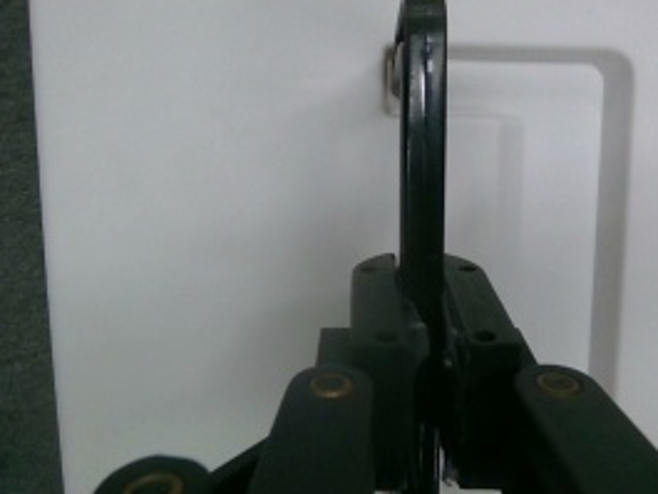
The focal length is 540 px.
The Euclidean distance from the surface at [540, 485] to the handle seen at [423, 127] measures 5 cm.
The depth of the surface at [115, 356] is 17 cm.
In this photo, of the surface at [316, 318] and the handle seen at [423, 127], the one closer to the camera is the handle seen at [423, 127].
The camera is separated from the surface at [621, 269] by 17 cm.
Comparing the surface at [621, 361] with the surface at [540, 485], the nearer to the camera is the surface at [540, 485].
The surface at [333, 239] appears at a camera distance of 17 cm.
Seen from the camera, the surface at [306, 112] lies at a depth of 16 cm.
